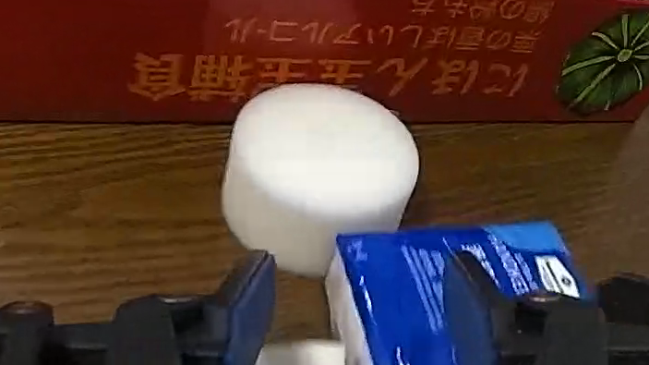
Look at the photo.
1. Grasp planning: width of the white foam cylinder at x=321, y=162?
5.6 centimetres
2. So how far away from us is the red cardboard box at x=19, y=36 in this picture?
20.3 centimetres
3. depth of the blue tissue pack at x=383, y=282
18.2 centimetres
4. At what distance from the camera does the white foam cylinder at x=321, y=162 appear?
20.5 centimetres
